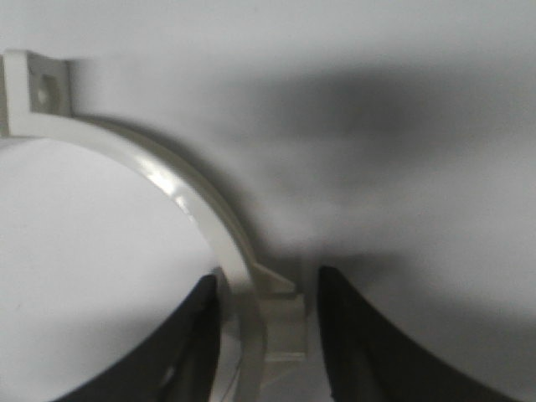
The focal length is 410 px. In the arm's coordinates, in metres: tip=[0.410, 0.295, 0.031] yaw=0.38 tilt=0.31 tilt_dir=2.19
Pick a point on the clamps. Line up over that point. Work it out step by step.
Clamps: at (180, 197)
Where the gripper would land: (275, 304)
Offset right in the picture ≈ -0.023 m
Offset up in the picture ≈ 0.032 m
Picture right, in the arm's axes = (cos(yaw), sin(yaw)) = (cos(0.38), sin(0.38)) = (0.929, 0.371)
Picture up, in the arm's axes = (-sin(yaw), cos(yaw)) = (-0.371, 0.929)
Move = offset right · picture right + offset up · picture up = -0.023 · (0.929, 0.371) + 0.032 · (-0.371, 0.929) = (-0.033, 0.021) m
New position = tip + move = (0.410, 0.295) + (-0.033, 0.021) = (0.377, 0.316) m
Length of the move = √((-0.033)² + 0.021²) = 0.039 m
Lined up to begin with (within 0.02 m)? 0.039 ≥ 0.02, so no
